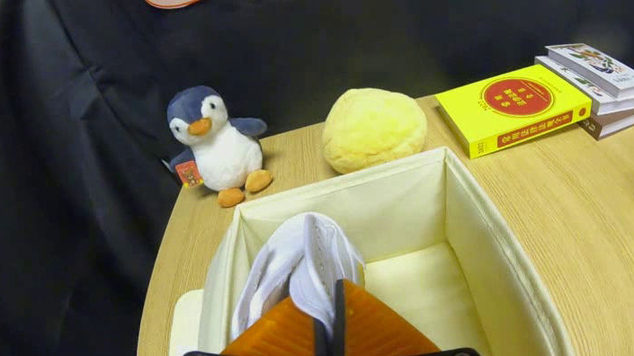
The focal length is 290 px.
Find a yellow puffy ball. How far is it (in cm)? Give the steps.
Position in the image: (377, 120)
Edge pixels: (322, 138), (422, 110)
Size in the image = sqrt((422 - 322)^2 + (138 - 110)^2) = 104 px
Real size ≈ 15.9 cm
Depth = focal length * real size / size in the image = 290 * 15.9 / 104 = 44.3 cm
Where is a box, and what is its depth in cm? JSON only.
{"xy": [413, 210], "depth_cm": 27.8}
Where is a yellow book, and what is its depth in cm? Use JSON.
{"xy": [513, 107], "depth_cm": 43.2}
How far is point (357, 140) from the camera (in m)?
0.408
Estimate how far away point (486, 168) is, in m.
0.412
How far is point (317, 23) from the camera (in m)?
0.581
